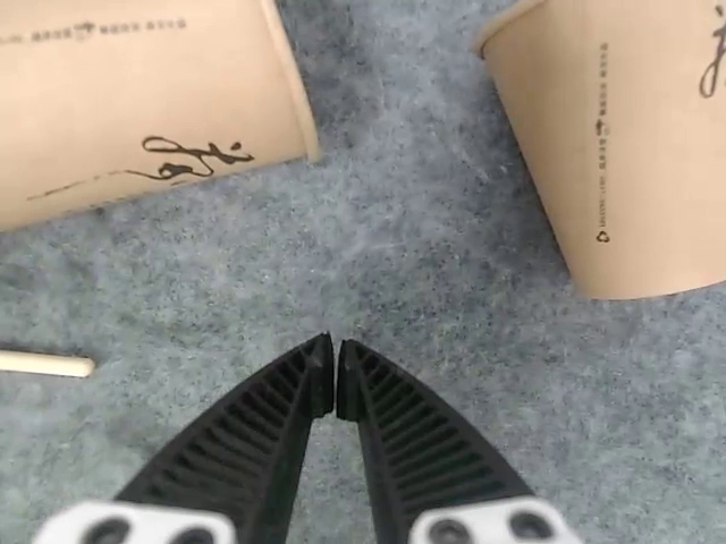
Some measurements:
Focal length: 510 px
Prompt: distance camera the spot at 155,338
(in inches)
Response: ~6.4 in

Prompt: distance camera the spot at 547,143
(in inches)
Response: ~5.8 in

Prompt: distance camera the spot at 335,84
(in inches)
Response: ~6.9 in

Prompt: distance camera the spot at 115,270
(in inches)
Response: ~6.4 in

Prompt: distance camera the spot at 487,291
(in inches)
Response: ~7.1 in

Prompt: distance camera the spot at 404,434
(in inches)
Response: ~3.9 in

